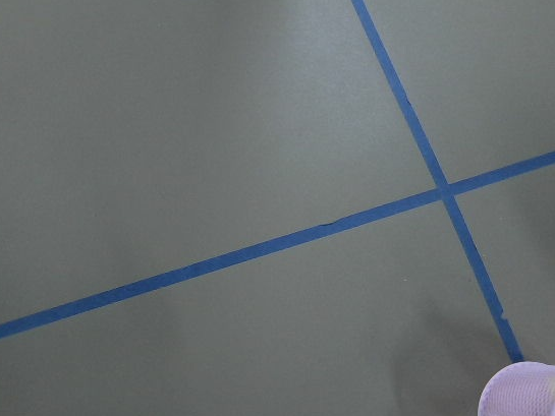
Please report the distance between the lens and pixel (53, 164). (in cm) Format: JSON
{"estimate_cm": 38}
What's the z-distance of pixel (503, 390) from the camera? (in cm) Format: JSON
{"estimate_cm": 31}
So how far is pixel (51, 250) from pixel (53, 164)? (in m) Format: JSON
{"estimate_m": 0.07}
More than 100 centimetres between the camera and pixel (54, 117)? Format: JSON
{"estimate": false}
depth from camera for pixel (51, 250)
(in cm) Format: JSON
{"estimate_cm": 36}
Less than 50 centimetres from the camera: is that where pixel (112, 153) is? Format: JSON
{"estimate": true}
